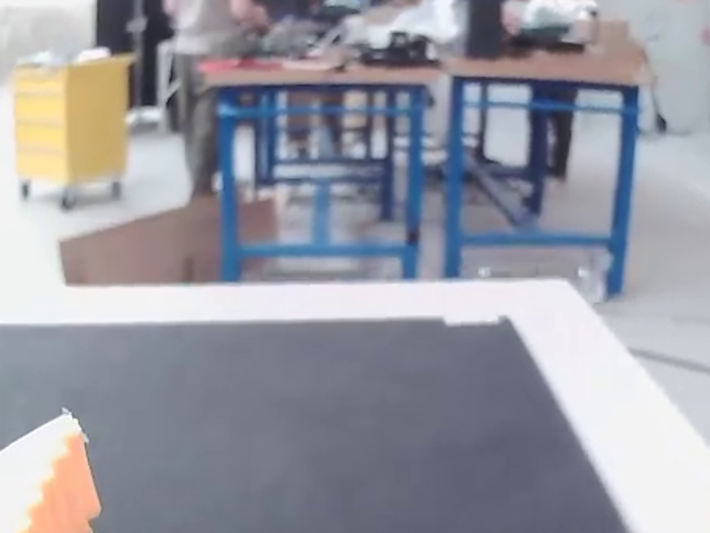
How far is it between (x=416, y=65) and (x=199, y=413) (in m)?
2.458

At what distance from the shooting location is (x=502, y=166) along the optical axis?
501.9 cm

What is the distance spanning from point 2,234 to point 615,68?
10.662 feet

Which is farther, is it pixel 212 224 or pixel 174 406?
pixel 212 224

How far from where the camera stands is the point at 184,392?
0.822 metres

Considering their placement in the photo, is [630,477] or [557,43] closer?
[630,477]

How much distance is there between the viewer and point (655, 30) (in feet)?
24.760

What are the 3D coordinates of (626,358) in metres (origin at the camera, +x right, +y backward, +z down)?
(0.297, -0.909, 0.099)

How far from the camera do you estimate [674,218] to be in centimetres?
497.7

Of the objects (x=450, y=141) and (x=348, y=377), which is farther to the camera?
(x=450, y=141)

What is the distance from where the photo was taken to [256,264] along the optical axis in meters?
3.598

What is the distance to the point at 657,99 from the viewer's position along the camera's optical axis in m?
7.797

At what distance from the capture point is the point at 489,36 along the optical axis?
9.917 ft

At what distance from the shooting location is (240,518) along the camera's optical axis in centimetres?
61.4

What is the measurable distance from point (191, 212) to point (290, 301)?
8.076 feet

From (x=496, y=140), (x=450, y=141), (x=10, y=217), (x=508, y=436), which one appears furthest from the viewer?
(x=496, y=140)

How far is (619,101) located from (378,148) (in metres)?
2.218

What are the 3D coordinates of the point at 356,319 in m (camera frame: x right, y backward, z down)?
(0.002, -1.024, 0.062)

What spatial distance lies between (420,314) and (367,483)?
1.334ft

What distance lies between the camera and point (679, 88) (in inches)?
303.91

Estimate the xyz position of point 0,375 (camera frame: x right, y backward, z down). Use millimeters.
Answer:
(-385, -853, 113)

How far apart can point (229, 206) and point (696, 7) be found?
613.7cm

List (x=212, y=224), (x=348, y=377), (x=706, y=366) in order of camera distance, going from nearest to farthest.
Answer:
(x=348, y=377), (x=706, y=366), (x=212, y=224)
